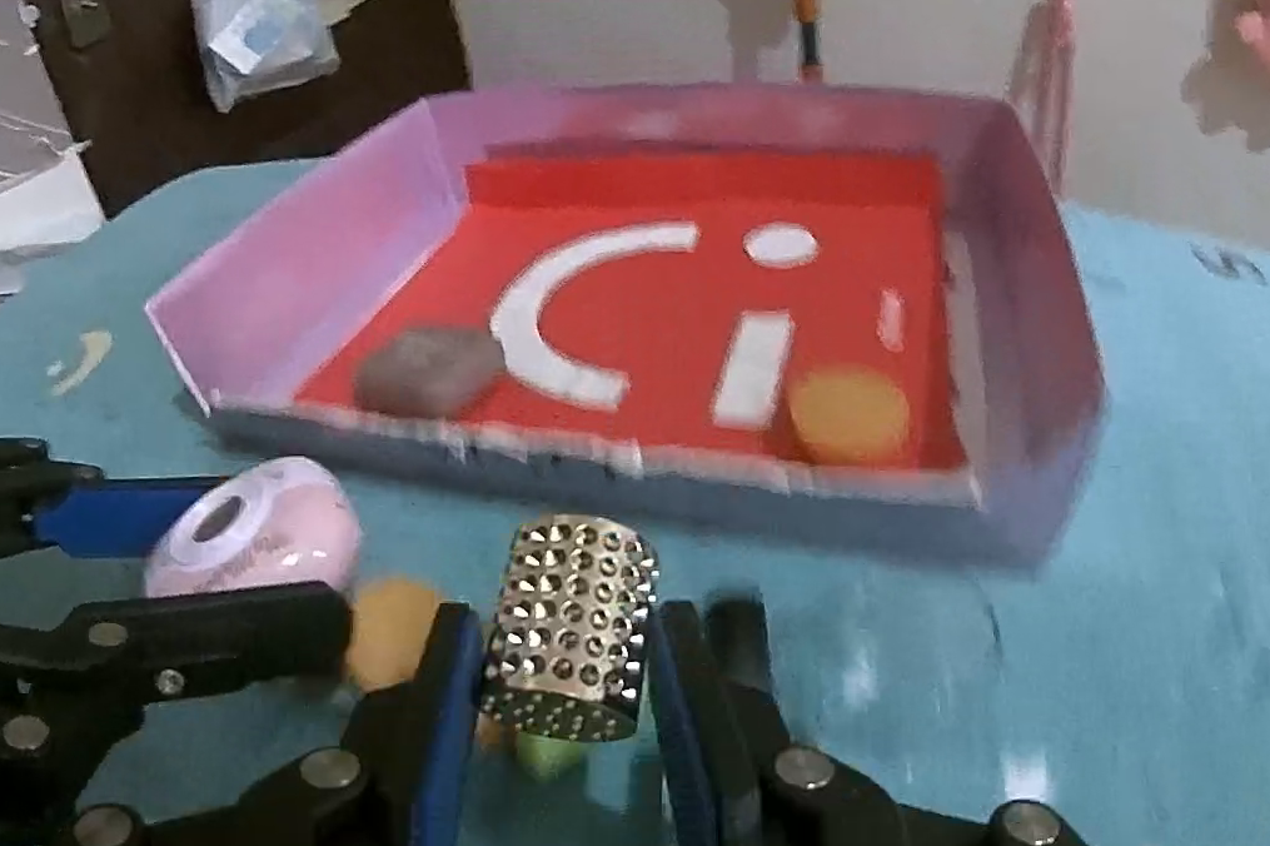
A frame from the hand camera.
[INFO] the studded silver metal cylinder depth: 10.8 cm
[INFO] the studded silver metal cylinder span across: 2.3 cm
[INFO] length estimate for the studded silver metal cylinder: 3.6 cm
